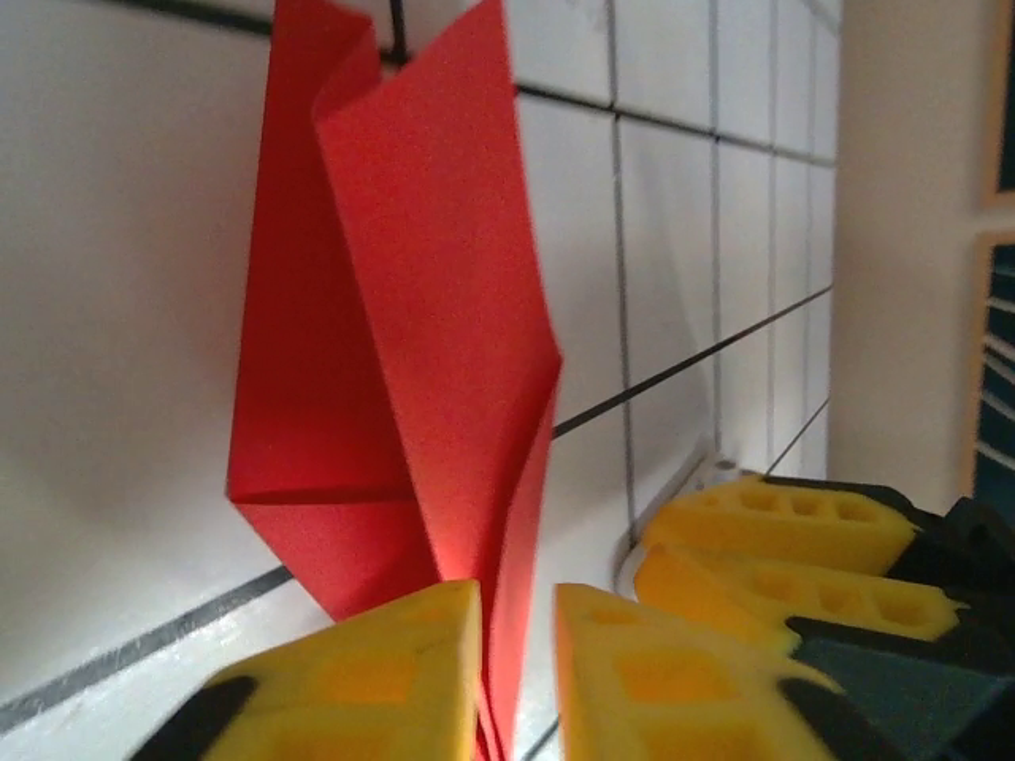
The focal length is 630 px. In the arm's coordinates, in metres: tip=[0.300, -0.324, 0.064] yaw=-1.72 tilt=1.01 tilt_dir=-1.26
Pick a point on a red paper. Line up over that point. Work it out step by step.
Red paper: pixel (368, 451)
Where the gripper would land: (315, 551)
Gap right in the picture ~ 0.008 m
Gap up in the picture ~ 0.019 m
Picture right, in the arm's axes = (cos(yaw), sin(yaw)) = (cos(-1.72), sin(-1.72)) = (-0.149, -0.989)
Picture up, in the arm's axes = (-sin(yaw), cos(yaw)) = (0.989, -0.149)
Move = gap right * picture right + gap up * picture up = 0.008 * (-0.149, -0.989) + 0.019 * (0.989, -0.149) = (0.018, -0.011) m
New position = tip + move = (0.300, -0.324) + (0.018, -0.011) = (0.318, -0.335) m
Length of the move = sqrt(0.018**2 + (-0.011)**2) = 0.021 m
Lined up before moving (within 0.02 m)? 0.021 >= 0.02, so no
